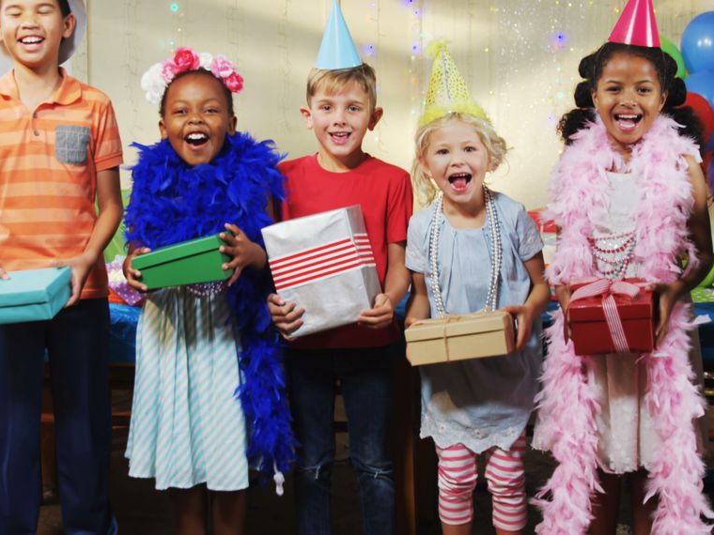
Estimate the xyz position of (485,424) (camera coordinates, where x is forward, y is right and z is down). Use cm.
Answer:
(177, 29, 35)

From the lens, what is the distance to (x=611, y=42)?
68.6 inches

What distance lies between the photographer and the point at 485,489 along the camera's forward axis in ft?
8.43

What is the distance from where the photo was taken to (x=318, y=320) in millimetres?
1770

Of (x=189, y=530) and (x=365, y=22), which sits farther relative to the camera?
(x=365, y=22)

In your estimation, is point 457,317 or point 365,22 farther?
point 365,22

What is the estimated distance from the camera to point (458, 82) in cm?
196

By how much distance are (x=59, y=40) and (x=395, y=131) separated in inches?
128

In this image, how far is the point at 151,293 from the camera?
74.8 inches

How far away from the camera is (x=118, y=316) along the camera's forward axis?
2301 mm

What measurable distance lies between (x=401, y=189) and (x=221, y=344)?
22.5 inches

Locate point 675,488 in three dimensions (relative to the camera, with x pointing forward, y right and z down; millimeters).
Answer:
(1614, 664, 461)

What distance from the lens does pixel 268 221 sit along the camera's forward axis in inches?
73.7

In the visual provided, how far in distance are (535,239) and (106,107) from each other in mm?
1075

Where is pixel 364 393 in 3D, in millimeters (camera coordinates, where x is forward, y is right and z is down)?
(1889, 17, 301)

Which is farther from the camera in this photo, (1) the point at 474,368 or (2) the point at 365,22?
(2) the point at 365,22

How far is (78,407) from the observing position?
6.26 feet

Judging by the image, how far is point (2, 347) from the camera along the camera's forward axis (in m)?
1.85

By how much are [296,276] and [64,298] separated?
1.69 ft

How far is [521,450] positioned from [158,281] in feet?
2.92

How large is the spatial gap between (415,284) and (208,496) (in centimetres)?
95
